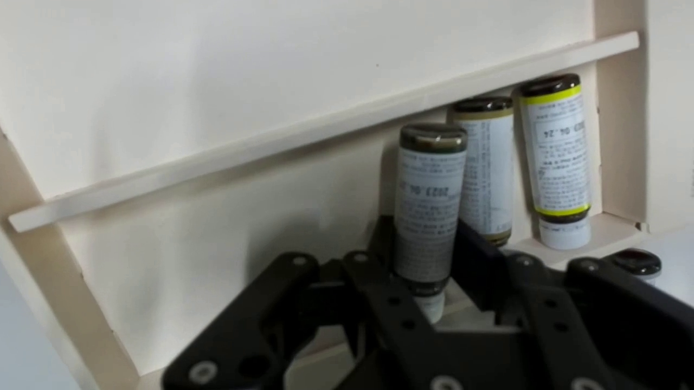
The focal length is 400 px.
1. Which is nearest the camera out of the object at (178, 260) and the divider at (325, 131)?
divider
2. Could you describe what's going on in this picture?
A black gripper is at a small bottle with a printed label, in front of a white shelf with a bar running across it. Two more labelled bottles stand on the shelf to the right, and part of another dark item shows at the lower right.
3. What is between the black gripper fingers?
A small bottle with a printed label
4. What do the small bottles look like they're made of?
Dark glass
